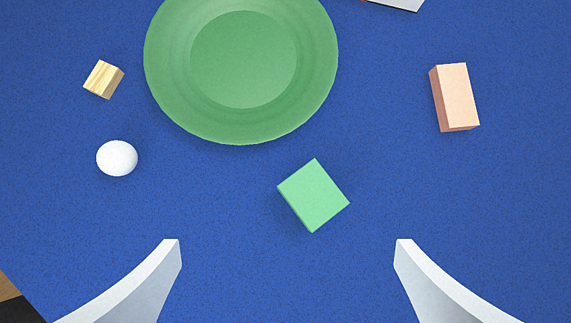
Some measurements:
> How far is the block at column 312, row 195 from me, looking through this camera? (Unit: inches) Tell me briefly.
Close to 11.6 in.
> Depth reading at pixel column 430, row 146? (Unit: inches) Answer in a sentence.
It's 13.7 in away.
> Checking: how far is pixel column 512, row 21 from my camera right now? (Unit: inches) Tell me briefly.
Maybe 14.9 in.
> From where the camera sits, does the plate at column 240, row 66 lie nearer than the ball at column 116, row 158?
Nope
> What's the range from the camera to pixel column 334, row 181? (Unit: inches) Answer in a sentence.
The depth is 13.3 in.
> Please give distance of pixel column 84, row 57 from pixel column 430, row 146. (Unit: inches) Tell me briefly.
About 17.5 in, straight-line.
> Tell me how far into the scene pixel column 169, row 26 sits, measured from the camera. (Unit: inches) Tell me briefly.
About 13.8 in.
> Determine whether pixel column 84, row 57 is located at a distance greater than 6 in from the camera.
Yep
